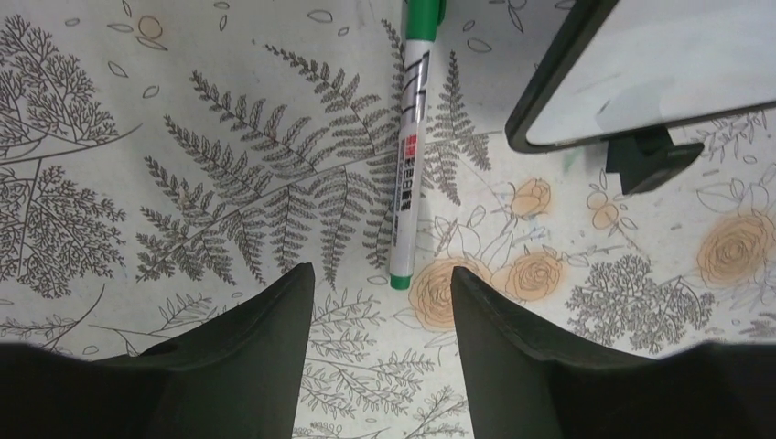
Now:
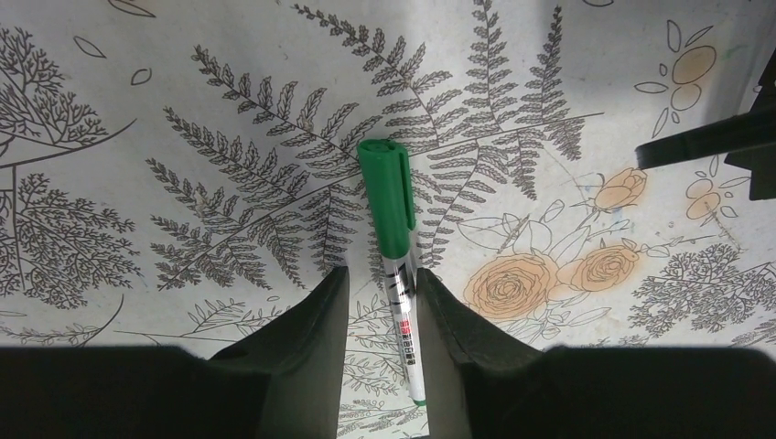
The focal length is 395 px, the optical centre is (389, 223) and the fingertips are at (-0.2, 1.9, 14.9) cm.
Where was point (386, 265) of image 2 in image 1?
[337, 264]
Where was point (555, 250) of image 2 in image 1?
[485, 255]
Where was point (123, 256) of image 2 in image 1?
[111, 245]
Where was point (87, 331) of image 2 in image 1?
[64, 324]
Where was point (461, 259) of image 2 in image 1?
[403, 260]
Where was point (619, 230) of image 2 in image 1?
[538, 238]
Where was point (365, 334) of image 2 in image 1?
[320, 339]
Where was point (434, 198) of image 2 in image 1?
[374, 199]
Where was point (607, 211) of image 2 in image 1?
[523, 218]
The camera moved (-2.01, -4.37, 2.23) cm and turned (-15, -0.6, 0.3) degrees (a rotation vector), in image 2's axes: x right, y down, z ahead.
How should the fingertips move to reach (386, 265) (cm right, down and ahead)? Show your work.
Same point in image 1: (337, 264)
Lens distortion: small
With the camera's turn undone = (337, 264) rotated by (15, 0.6, -0.3) degrees = (341, 160)
Shift in y = 160 − 265 = -105 px
Pixels from centre = 160 − 223 = -63 px
Depth = (focal length × move down − pixels from centre × move ahead) ÷ shift = (395 × (-4.37) − (-63) × 2.23) ÷ (-105) = (-1726.15 − (-140.49)) ÷ (-105) = -1585.66 ÷ (-105) = 15.1 cm
Right of the camera = (x − centre x) × depth ÷ focal length = (386 − 389) × 15.1 ÷ 395 = -0.1 cm
Down from the camera = (y − centre y) × depth ÷ focal length = (265 − 223) × 15.1 ÷ 395 = 1.6 cm
Offset = (right, down, depth) − fingertips = (-0.1, 1.6, 15.1) − (-0.2, 1.9, 14.9) = (0.1, -0.3, 0.2) cm
Between the fingers? yes
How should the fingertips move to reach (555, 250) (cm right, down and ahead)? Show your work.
Same point in image 1: (485, 255)
Lens distortion: small
With the camera's turn undone = (485, 255) rotated by (15, 0.6, -0.3) degrees = (491, 150)
Shift in y = 150 − 250 = -100 px
Pixels from centre = 150 − 223 = -73 px
Depth = (focal length × move down − pixels from centre × move ahead) ÷ shift = (395 × (-4.37) − (-73) × 2.23) ÷ (-100) = (-1726.15 − (-162.79)) ÷ (-100) = -1563.36 ÷ (-100) = 15.6 cm
Right of the camera = (x − centre x) × depth ÷ focal length = (555 − 389) × 15.6 ÷ 395 = 6.6 cm
Down from the camera = (y − centre y) × depth ÷ focal length = (250 − 223) × 15.6 ÷ 395 = 1.1 cm
Offset = (right, down, depth) − fingertips = (6.6, 1.1, 15.6) − (-0.2, 1.9, 14.9) = (6.8, -0.8, 0.7) cm
Between the fingers? no
